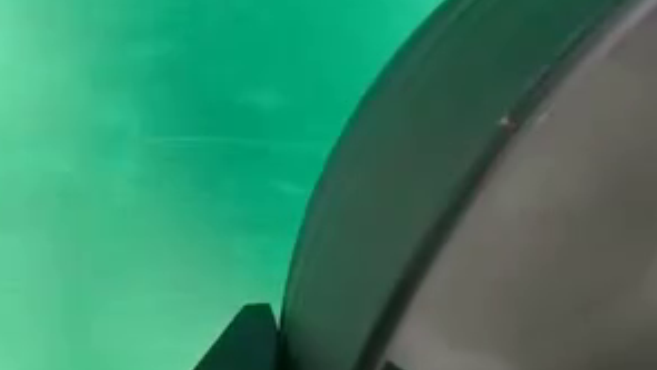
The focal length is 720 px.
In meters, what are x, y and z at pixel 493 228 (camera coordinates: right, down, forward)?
(0.027, 0.007, 0.127)

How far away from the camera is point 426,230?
6.6cm

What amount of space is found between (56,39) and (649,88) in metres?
0.143

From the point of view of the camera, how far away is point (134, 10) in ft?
0.641

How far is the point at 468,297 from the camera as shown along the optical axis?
0.427 feet

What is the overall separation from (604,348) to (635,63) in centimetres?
5.2

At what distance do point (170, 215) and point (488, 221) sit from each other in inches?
4.37

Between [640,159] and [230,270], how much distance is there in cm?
12.5

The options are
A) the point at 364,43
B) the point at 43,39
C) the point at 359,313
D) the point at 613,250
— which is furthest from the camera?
the point at 364,43

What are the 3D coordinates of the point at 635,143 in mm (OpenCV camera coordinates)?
(50, -7, 128)

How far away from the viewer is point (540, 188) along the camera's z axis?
12.7 centimetres

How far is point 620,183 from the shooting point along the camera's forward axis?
0.130 m

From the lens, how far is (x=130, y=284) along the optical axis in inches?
8.27

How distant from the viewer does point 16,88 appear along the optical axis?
7.44 inches

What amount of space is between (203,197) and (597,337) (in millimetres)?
115

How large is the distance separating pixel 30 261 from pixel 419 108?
0.506 feet

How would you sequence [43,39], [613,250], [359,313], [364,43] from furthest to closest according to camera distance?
[364,43]
[43,39]
[613,250]
[359,313]

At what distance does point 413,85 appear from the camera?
8.8 centimetres

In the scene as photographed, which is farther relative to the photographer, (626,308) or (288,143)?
(288,143)

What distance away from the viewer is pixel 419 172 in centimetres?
7.3

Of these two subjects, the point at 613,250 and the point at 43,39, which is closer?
the point at 613,250

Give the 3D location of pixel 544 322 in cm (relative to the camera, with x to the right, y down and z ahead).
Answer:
(3.8, 2.5, 13.6)

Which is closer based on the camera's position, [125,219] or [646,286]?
[646,286]
